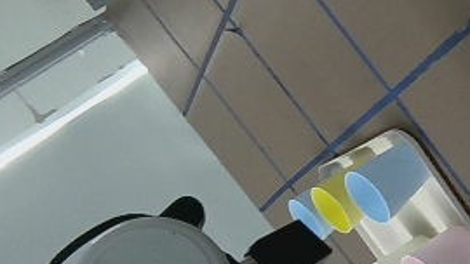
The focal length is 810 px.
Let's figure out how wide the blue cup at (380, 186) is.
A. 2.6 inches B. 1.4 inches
A
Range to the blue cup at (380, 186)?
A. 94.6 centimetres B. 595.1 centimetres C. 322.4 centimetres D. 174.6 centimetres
A
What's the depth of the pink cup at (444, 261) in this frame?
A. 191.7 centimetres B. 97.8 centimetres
B
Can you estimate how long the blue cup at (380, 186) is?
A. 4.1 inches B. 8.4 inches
A
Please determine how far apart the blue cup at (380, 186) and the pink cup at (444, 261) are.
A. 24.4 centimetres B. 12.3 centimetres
B
